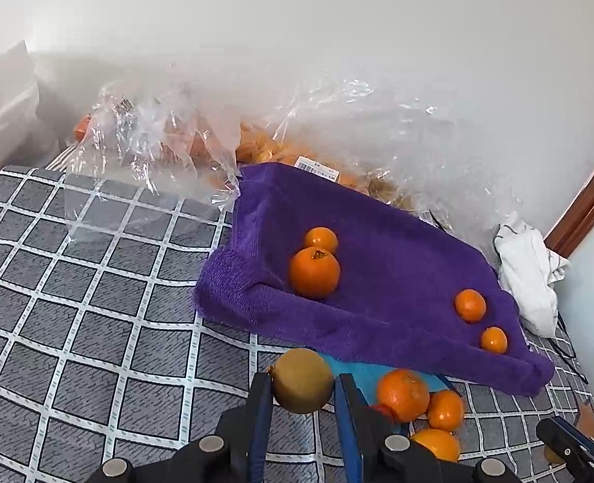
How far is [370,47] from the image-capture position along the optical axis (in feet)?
1.337

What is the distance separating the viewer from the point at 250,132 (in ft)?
1.367

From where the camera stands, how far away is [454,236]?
446mm

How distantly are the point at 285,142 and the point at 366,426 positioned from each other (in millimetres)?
391

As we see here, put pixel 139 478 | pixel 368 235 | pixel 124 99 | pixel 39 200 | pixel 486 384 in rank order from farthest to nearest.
pixel 368 235
pixel 124 99
pixel 486 384
pixel 39 200
pixel 139 478

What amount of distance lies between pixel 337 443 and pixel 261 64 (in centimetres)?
46.7

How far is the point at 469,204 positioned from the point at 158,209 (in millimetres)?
466

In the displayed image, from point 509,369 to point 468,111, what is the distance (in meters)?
0.420

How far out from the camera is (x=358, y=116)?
432 millimetres

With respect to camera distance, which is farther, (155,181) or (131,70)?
(131,70)

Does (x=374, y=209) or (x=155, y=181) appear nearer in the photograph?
(x=155, y=181)

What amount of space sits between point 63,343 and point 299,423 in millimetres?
161

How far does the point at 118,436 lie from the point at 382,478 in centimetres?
14.7

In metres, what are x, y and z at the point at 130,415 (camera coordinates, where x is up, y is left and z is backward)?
(-0.093, 0.096, -0.142)

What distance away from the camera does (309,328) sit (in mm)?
216

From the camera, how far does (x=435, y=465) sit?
0.183 feet

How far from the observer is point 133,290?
0.209m

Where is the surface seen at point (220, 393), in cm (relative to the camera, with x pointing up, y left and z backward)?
(-8.9, 4.6, -17.0)

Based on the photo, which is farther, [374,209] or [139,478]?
[374,209]

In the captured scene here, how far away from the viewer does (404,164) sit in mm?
468

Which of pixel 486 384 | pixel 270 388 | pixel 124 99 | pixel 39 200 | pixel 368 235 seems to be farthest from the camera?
pixel 368 235

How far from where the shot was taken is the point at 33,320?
0.155 meters

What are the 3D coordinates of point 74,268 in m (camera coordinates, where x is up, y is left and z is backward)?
(-0.012, 0.168, -0.200)
